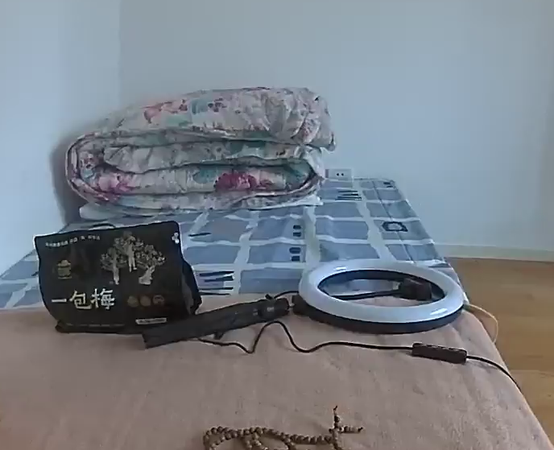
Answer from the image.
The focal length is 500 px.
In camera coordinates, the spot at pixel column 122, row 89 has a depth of 1.800 m.
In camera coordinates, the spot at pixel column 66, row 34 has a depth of 1.356 m.
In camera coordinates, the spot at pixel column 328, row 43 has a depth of 1.705 m.
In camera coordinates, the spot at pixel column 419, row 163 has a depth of 1.796 m.
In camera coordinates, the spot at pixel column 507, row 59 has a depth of 1.646 m.
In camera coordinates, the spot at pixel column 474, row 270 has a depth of 1.747 m.
